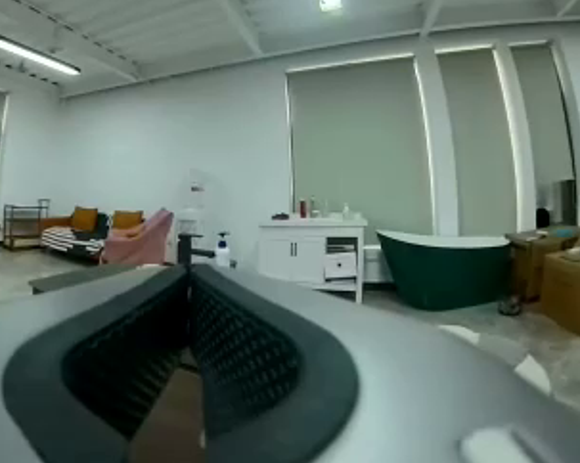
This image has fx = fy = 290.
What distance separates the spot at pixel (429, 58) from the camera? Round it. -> It's about 10 ft away.
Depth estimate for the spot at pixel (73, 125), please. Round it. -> The spot at pixel (73, 125) sits about 12 ft away.
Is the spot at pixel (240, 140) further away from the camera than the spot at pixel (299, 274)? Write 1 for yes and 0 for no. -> 1
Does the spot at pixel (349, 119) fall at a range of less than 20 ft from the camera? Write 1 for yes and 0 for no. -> 1
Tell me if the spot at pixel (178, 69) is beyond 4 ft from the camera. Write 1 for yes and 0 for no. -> 1
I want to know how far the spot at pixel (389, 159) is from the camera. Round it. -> Its depth is about 11 ft.
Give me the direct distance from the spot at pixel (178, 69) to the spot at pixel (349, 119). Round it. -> They're about 8 ft apart.
